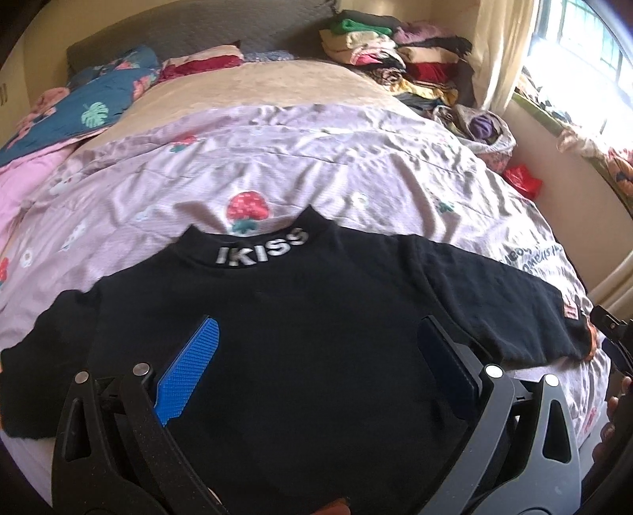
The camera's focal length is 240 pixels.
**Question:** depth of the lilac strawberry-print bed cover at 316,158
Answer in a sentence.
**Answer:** It's about 38.0 cm away.

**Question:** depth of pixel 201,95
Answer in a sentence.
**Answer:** It's about 66.4 cm away.

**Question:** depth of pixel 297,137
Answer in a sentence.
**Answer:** It's about 42.4 cm away.

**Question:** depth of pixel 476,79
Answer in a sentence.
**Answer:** It's about 104.8 cm away.

